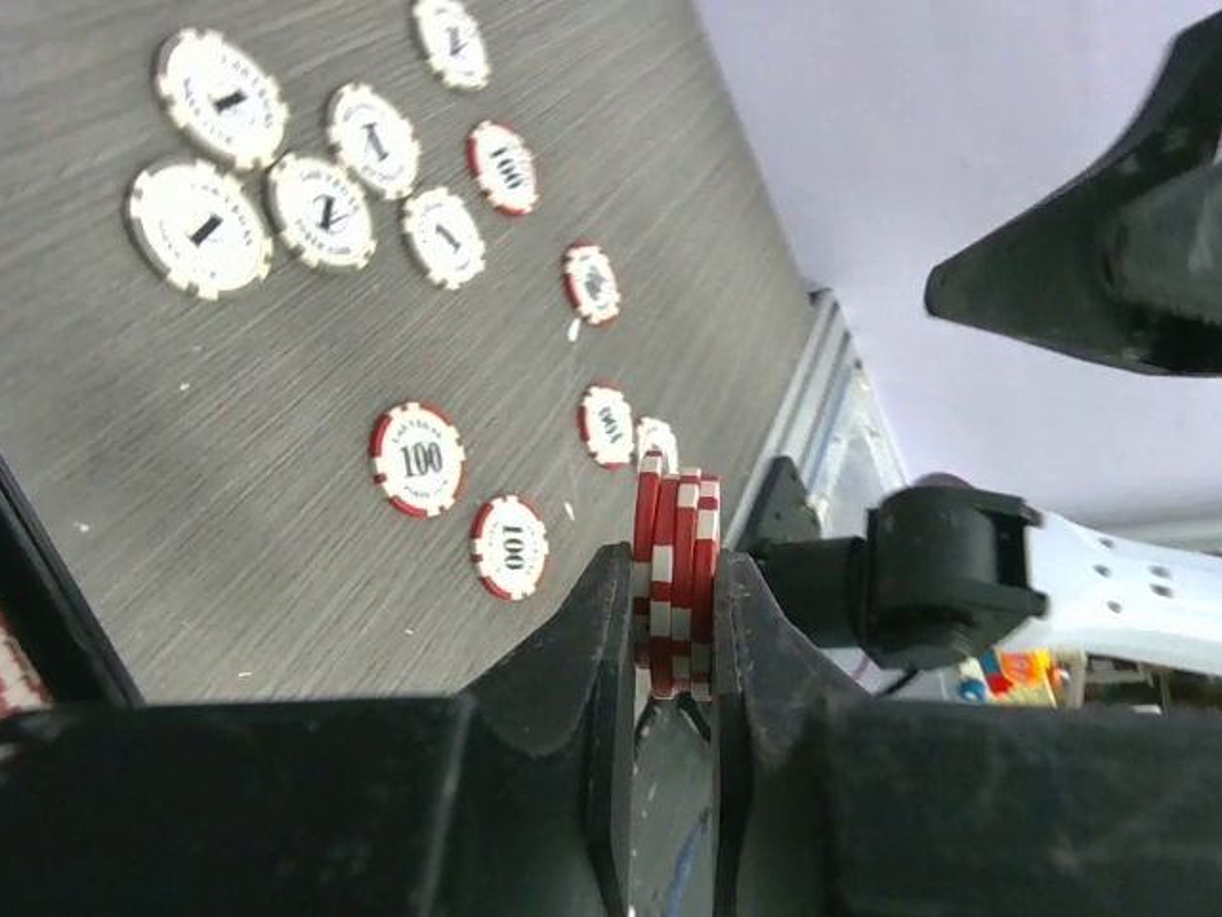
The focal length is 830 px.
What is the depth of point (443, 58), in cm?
32.5
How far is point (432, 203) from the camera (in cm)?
30.8
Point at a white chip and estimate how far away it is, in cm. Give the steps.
Pixel: (436, 220)
Edge pixels: (422, 195), (466, 282)
Apparent span = sqrt((466 - 422)^2 + (282 - 195)^2) = 97 px
Real span ≈ 3.5 cm
Distance = focal length * real span / apparent span = 830 * 3.5 / 97 = 29.9 cm
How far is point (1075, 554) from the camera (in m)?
0.40
